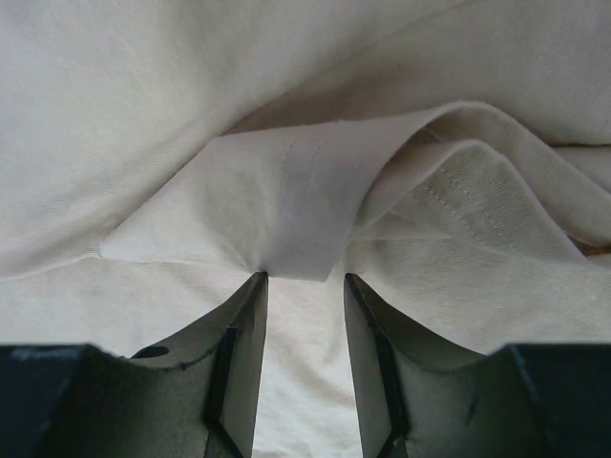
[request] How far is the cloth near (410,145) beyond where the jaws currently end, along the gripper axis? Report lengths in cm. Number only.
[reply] 1.4
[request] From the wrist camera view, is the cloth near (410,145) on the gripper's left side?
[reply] No.
